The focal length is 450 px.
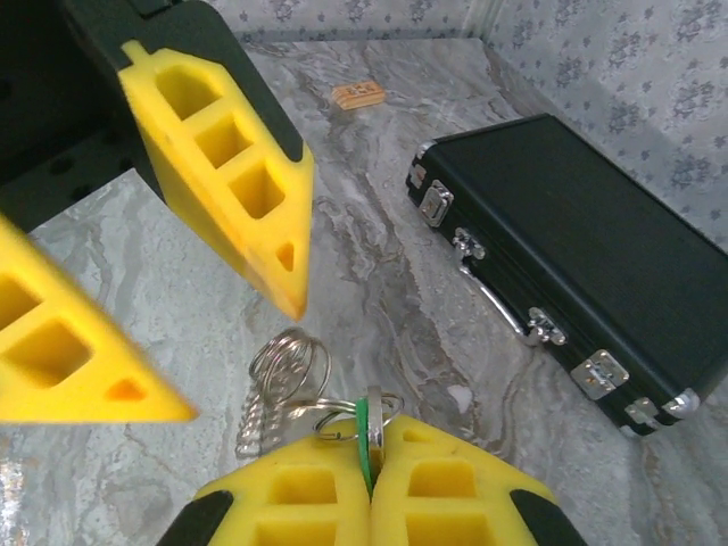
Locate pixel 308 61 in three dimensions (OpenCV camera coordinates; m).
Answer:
(-0.075, -0.281, 0.586)

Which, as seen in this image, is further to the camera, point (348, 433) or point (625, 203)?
point (625, 203)

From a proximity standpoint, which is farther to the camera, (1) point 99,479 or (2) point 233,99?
(1) point 99,479

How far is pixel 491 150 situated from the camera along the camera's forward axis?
426mm

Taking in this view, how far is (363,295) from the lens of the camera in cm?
37.2

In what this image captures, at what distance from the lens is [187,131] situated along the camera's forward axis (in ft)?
0.293

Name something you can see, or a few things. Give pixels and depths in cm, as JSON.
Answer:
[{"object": "green key", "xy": [370, 438], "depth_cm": 7.7}]

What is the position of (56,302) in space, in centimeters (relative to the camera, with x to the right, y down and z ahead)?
(-5.3, 0.5, 7.6)

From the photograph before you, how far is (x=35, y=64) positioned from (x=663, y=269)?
16.81 inches

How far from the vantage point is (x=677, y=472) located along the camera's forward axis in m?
0.332

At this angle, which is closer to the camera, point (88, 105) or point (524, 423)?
point (88, 105)

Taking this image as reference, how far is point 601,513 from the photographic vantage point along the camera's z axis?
0.301m

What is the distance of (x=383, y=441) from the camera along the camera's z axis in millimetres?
77

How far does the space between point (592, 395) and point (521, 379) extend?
0.169 feet

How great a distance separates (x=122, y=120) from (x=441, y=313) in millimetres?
305

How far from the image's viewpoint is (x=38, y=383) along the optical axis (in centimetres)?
7.7

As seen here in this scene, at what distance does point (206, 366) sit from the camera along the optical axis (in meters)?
0.306

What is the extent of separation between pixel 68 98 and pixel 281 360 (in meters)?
0.233
